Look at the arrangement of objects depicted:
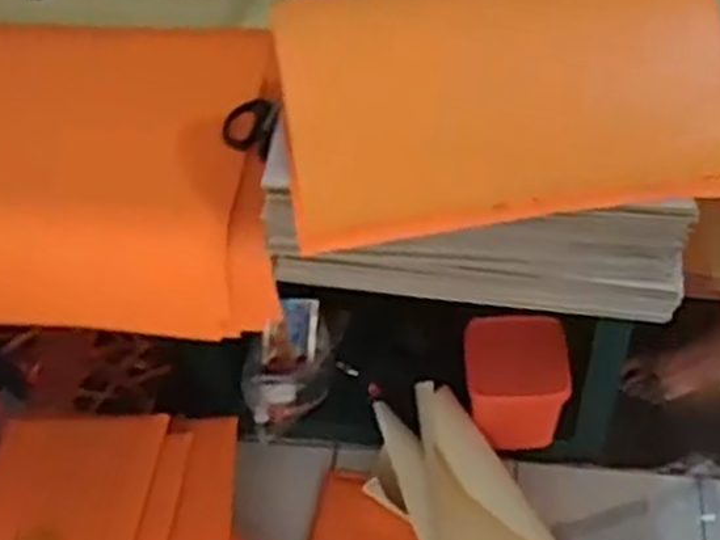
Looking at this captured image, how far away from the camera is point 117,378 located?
1.843m

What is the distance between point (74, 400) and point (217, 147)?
0.971 meters

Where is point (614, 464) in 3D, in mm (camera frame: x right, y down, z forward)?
(424, 325, 1681)

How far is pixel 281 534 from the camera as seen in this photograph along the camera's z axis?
156.4cm

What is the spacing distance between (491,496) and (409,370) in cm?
33.9

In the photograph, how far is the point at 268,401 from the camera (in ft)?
5.421

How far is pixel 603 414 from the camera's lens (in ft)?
5.581

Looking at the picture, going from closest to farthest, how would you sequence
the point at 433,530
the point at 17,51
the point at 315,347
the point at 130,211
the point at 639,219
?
the point at 639,219 < the point at 130,211 < the point at 17,51 < the point at 433,530 < the point at 315,347

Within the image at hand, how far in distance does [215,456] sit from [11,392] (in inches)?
17.53

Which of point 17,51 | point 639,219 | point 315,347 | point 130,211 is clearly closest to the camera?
point 639,219

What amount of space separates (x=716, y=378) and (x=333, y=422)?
0.675m

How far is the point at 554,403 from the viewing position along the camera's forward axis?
5.000ft

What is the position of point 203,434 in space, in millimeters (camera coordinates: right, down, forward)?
(-239, 253, 1601)

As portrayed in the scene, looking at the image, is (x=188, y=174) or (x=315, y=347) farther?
(x=315, y=347)

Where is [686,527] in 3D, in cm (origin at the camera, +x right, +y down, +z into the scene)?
(52.5, 41.5, 160.9)

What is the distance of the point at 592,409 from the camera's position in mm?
1701

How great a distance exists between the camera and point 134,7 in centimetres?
123.7

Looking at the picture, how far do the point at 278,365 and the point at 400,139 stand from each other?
2.804 ft

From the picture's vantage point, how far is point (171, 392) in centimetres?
185.9

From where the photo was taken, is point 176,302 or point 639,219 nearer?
point 639,219

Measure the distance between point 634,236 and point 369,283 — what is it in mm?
230

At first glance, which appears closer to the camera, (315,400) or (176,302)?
(176,302)

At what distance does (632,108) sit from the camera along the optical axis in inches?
33.19
